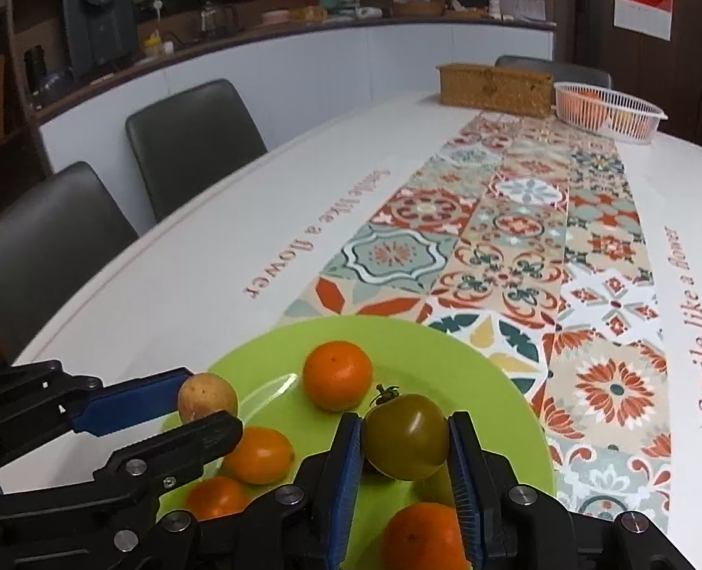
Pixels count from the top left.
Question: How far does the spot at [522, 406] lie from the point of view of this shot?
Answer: 179 millimetres.

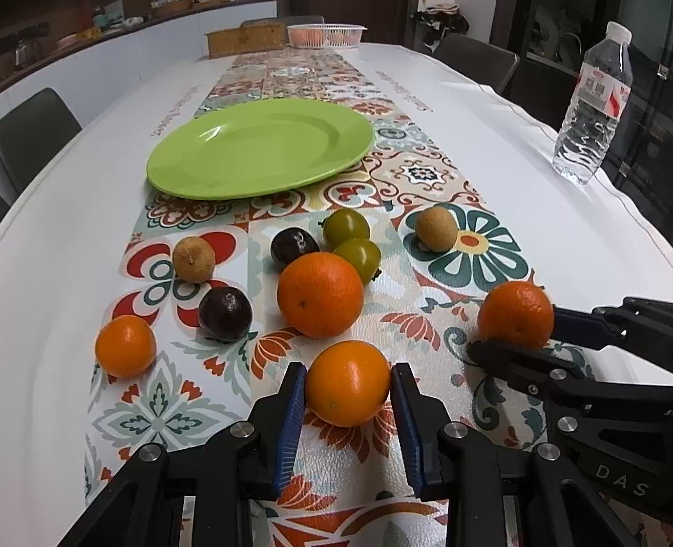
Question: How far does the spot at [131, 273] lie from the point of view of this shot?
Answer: 183 millimetres.

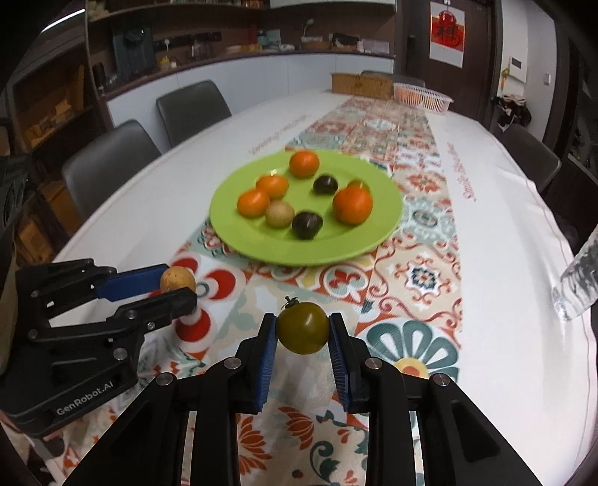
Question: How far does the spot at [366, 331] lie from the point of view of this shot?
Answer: 165 millimetres.

